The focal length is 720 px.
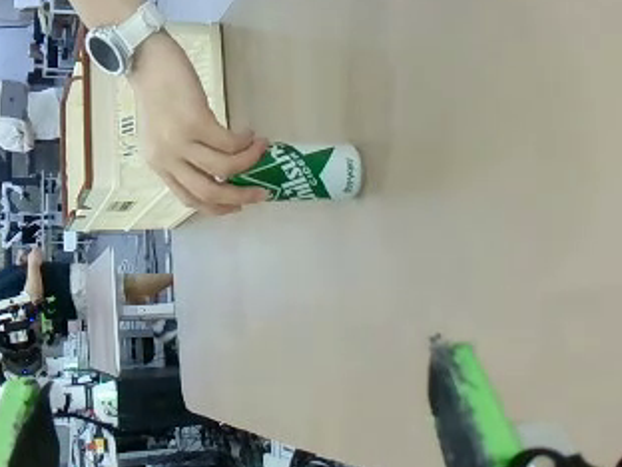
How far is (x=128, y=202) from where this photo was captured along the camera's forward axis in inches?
41.77

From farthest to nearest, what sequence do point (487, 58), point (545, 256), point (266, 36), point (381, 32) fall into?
point (266, 36) → point (381, 32) → point (487, 58) → point (545, 256)

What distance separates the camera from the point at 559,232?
17.02 inches

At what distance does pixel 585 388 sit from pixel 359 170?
321mm

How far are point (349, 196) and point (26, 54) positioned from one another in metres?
4.995

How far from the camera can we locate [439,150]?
0.550 metres

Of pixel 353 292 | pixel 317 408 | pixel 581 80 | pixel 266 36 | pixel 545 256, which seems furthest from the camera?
pixel 266 36

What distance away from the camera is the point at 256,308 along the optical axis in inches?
36.67

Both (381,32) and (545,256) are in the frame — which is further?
(381,32)

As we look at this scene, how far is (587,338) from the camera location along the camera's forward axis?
0.412 metres

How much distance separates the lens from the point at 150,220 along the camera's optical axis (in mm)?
1253

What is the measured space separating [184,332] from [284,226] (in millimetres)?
521

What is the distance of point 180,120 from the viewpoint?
0.612 meters

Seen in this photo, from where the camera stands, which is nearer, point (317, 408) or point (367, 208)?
point (367, 208)

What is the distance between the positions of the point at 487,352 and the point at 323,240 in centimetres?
27.8

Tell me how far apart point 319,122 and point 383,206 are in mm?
153

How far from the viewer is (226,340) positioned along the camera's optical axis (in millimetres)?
1053

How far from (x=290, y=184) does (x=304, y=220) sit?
0.477 ft

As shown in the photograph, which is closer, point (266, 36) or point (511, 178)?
point (511, 178)

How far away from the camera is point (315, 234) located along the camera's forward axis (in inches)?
30.08

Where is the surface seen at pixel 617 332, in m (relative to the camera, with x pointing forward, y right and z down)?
(0.389, 0.176, 0.058)

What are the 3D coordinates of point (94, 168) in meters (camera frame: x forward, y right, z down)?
(0.920, -0.285, -0.084)

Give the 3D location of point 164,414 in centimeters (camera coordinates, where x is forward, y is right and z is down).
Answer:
(320.3, -66.1, 83.7)
